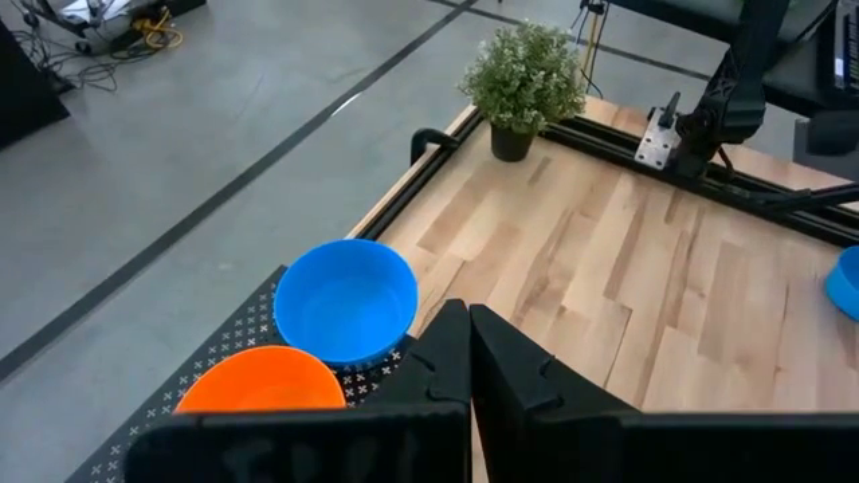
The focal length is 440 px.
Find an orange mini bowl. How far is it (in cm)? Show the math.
Location: (273, 377)
Endpoints: (196, 381), (335, 376)
Size in pixels = √((335 - 196)² + (381 - 376)²) = 139 px
Physical size ≈ 10.1 cm
Depth = focal length × physical size / size in pixels = 440 × 10.1 / 139 = 32.0 cm
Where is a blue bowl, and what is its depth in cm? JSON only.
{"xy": [346, 287], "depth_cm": 41.1}
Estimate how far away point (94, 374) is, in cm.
135.4
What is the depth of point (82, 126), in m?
2.143
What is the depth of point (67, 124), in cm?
214.6
